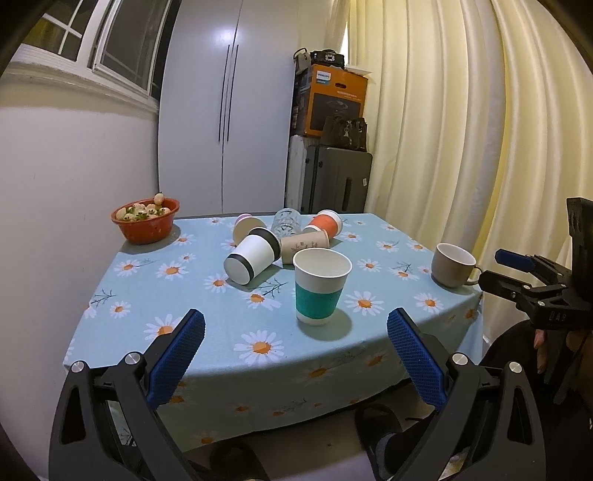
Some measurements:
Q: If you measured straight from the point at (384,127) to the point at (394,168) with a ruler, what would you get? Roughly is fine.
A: ~1 foot
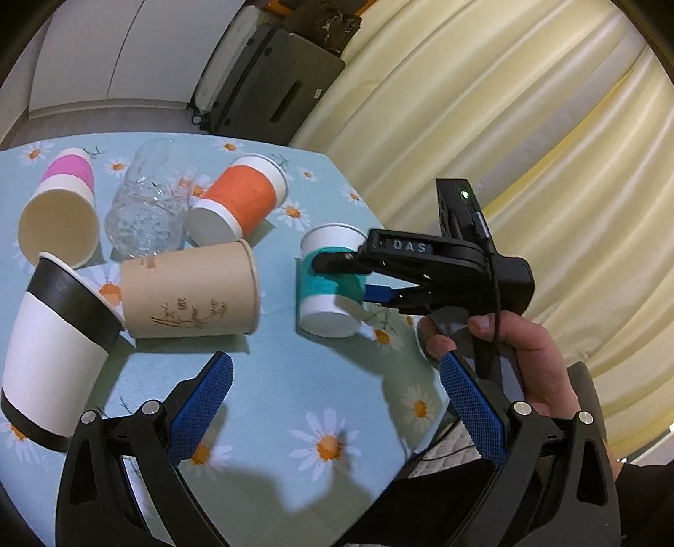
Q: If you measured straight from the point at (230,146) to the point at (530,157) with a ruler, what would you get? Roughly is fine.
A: ~3 feet
